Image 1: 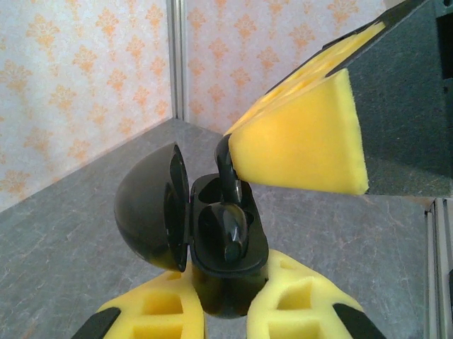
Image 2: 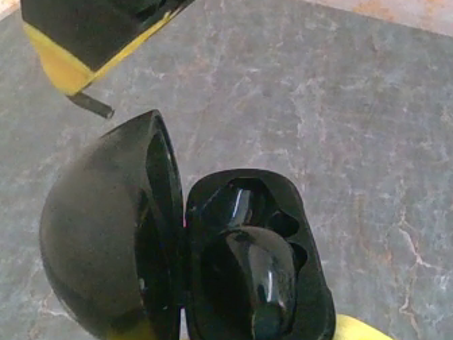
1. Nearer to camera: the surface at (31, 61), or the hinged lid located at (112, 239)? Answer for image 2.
The hinged lid located at (112, 239)
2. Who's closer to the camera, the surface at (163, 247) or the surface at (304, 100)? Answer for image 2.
The surface at (163, 247)
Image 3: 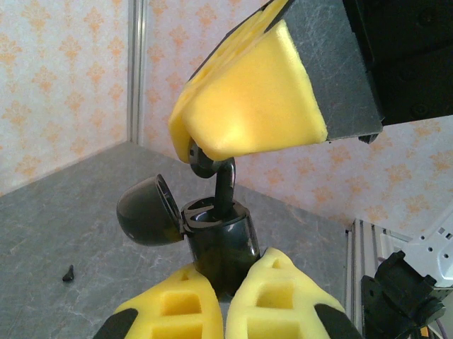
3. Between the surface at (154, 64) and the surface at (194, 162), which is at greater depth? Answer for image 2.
The surface at (154, 64)
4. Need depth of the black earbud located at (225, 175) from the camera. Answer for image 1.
8.5 cm
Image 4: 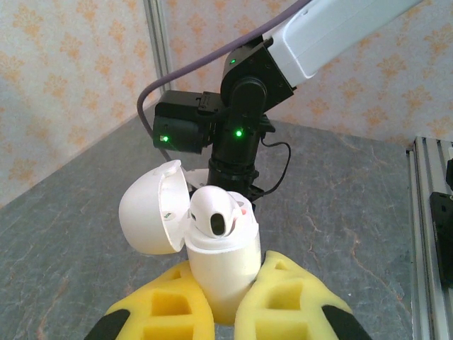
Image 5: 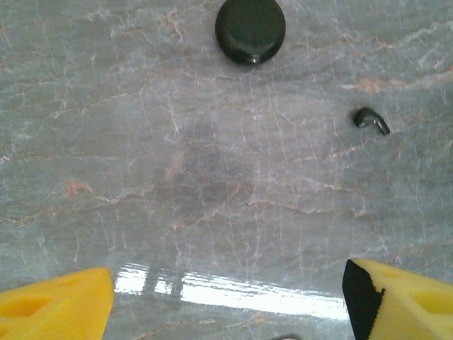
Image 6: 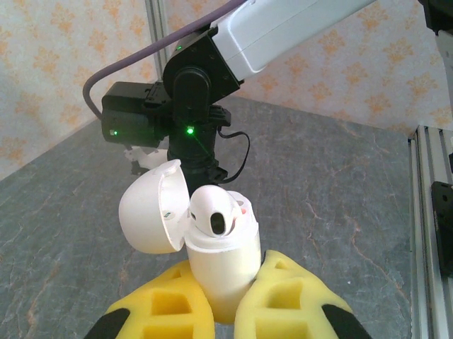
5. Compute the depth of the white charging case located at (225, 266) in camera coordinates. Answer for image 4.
6.9 cm
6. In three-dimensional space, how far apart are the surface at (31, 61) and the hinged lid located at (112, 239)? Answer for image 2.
60.3 cm
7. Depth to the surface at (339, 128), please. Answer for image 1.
7.3 cm
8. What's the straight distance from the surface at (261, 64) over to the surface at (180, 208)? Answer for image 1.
68.6 cm
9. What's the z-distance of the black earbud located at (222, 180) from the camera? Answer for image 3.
9.1 cm
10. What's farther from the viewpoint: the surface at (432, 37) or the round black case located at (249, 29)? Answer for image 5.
The surface at (432, 37)
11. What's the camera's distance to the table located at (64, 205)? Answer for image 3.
59.3 cm
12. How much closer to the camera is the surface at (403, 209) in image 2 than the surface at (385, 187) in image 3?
24.5 cm
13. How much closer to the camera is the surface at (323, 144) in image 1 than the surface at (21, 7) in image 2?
13.6 cm
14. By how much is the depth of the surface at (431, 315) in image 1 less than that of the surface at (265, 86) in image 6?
37.4 cm
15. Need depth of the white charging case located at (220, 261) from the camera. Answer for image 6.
6.8 cm
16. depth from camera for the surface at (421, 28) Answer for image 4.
56.0 cm
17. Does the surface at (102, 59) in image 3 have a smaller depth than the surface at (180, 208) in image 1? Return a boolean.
False
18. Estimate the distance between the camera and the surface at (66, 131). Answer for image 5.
20.3 cm
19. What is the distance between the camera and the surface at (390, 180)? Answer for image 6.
52.4 cm
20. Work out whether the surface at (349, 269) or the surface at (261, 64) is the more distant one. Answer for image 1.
The surface at (261, 64)
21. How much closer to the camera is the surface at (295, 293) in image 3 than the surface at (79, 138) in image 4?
60.4 cm
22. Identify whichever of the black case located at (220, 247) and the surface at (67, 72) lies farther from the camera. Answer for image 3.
The surface at (67, 72)
